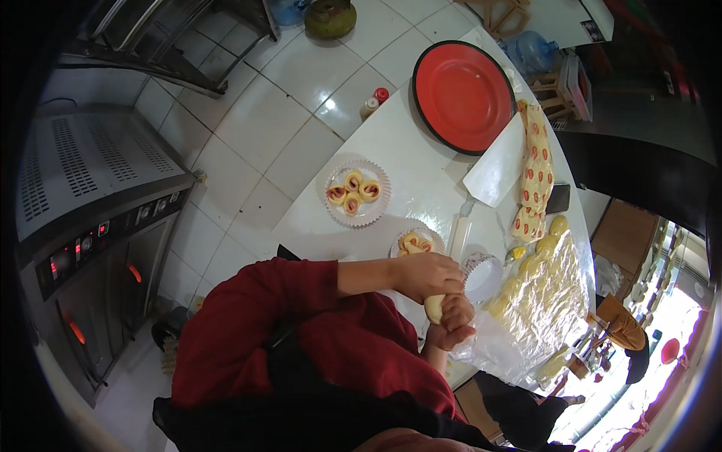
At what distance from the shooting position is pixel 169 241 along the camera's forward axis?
91.8 cm

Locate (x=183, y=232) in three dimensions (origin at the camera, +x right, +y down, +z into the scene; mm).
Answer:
(-1052, -3, 994)

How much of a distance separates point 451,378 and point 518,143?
53.17 inches

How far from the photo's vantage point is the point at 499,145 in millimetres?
347

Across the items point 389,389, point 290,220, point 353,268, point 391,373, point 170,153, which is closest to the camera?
point 389,389

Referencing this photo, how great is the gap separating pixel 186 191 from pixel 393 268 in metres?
1.101

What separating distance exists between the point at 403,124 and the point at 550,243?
46.5cm

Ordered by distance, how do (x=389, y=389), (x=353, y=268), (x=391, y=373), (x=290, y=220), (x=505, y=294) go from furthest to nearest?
(x=505, y=294) → (x=290, y=220) → (x=353, y=268) → (x=391, y=373) → (x=389, y=389)

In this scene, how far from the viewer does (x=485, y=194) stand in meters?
0.390

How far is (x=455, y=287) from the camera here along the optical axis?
0.296m

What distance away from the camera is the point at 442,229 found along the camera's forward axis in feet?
1.381

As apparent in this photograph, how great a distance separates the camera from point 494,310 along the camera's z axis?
1.605 feet

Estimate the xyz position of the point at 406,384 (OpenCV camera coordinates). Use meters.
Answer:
(0.041, 0.167, 0.214)

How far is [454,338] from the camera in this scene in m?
0.257

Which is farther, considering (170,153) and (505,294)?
(170,153)

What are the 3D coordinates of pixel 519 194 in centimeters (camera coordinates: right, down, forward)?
(32.1, -8.1, 42.0)

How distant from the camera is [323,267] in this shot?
1.088ft

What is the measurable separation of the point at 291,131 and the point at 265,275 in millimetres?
962

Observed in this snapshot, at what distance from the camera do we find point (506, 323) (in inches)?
19.75

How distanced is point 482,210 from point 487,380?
1.378 m

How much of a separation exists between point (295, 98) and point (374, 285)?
42.26 inches

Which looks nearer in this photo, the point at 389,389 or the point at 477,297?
the point at 389,389

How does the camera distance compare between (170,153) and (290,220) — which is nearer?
(290,220)
